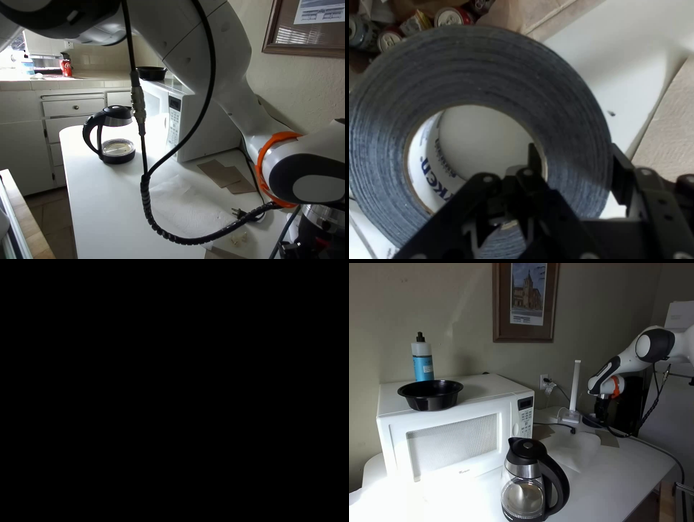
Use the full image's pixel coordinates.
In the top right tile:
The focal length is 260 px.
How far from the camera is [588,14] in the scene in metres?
0.166

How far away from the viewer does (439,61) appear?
130 mm

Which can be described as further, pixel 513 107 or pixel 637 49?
pixel 637 49

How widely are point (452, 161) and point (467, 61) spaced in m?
0.099

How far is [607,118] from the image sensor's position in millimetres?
186

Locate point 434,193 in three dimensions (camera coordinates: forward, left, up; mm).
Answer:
(170, 56, -41)

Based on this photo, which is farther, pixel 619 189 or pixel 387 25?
pixel 387 25

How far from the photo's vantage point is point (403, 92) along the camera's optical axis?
0.445ft

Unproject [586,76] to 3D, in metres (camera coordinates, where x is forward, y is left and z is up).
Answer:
(0.178, -0.044, 0.036)

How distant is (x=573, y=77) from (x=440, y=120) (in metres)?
0.109

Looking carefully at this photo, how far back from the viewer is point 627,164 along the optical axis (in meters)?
0.136

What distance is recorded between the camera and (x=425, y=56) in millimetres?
129

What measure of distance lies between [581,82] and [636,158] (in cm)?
9.3

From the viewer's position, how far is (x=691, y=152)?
0.615 feet

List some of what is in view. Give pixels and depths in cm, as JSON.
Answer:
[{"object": "black masking tape", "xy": [463, 68], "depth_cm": 13.0}]

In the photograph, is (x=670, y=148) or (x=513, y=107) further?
(x=670, y=148)

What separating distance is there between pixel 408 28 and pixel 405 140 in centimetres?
49.7

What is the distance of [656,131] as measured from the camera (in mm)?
185
